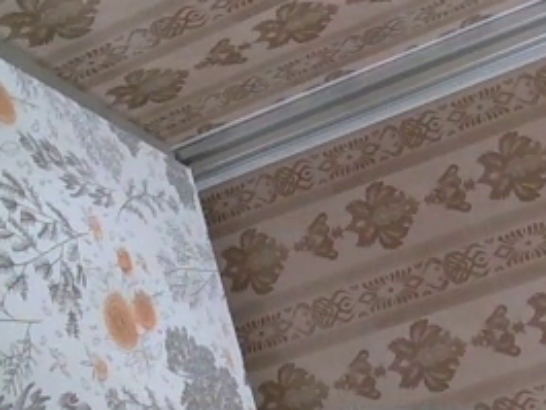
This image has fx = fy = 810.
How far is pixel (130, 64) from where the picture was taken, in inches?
about 25.9 inches
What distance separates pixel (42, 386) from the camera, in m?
about 0.435 metres
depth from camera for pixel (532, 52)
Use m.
about 0.755 metres
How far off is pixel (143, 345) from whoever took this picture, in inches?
about 22.2 inches
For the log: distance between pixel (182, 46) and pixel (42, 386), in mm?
about 316 millimetres
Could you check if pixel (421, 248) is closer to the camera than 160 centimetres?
yes
